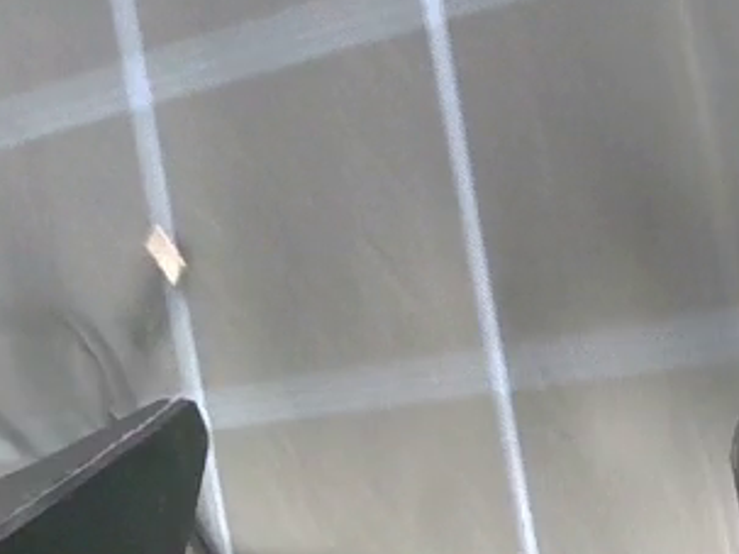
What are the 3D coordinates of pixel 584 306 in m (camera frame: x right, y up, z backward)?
(0.060, -0.008, -0.260)

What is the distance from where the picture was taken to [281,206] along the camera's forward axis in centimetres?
30.1

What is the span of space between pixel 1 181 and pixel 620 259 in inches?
8.63

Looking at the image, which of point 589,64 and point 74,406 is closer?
point 589,64

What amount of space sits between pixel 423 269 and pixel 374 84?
0.185ft

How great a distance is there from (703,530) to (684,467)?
1.8cm

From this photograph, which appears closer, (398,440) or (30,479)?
(30,479)

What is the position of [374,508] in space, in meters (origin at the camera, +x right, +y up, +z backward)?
(0.002, -0.071, -0.292)

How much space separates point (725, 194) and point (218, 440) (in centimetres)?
17.6

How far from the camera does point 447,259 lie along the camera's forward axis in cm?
27.7

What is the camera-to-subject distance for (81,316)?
1.107 ft

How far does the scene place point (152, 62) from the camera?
0.319 metres

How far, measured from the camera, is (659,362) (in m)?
0.251

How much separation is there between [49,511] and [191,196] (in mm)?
221

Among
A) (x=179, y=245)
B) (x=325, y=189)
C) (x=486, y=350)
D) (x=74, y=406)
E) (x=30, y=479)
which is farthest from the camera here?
(x=74, y=406)

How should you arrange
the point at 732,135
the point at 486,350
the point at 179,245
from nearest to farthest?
the point at 732,135
the point at 486,350
the point at 179,245

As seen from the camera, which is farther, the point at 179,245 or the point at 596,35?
the point at 179,245

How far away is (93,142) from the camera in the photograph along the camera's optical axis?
33.1 centimetres

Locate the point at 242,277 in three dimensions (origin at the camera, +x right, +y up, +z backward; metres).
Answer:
(-0.039, 0.000, -0.308)

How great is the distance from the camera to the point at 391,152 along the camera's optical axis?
283mm

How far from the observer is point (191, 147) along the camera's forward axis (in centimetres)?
31.4

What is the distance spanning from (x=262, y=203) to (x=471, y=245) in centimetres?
7.0

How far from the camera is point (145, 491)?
12.8cm
